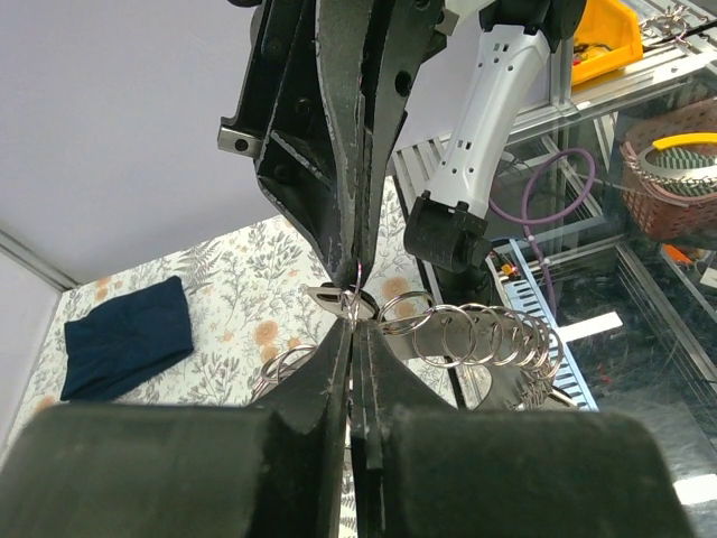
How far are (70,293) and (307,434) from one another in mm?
1019

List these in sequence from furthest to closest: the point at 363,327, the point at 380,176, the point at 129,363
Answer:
the point at 129,363
the point at 380,176
the point at 363,327

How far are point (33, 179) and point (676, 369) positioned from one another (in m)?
0.965

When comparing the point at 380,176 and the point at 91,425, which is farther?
the point at 380,176

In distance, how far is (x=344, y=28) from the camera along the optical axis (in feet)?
0.504

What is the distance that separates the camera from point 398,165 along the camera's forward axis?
771mm

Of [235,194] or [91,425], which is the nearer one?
[91,425]

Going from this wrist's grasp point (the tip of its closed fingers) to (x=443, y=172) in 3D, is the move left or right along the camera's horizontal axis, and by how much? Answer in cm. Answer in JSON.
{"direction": "right", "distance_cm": 9.3}

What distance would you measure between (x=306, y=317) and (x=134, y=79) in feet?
1.419

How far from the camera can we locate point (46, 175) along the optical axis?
2.397 ft

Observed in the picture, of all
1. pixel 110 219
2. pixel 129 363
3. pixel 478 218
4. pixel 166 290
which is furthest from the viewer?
pixel 110 219

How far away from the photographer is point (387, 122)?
163mm

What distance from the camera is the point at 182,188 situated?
788 millimetres

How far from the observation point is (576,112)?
71.1 centimetres

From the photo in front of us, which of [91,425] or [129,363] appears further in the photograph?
[129,363]

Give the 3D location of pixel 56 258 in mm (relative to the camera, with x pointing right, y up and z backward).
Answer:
(-615, 34, -870)

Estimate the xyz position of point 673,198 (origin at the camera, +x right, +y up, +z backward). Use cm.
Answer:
(40.6, 9.9, -56.0)

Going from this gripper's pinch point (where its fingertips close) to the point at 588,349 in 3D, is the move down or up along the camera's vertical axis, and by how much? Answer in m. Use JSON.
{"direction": "down", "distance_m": 0.065}

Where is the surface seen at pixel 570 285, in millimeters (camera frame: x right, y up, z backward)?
(260, -13, -538)

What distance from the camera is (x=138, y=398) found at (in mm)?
654

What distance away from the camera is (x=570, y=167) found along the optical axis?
64.7 cm

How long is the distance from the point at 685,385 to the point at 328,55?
0.481 meters

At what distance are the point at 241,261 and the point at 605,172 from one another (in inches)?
23.31

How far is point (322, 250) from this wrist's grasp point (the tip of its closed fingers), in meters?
0.032

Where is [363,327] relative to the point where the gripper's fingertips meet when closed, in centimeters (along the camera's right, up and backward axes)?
(0.4, 0.3, 1.7)

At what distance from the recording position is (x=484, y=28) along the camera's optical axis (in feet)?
1.494
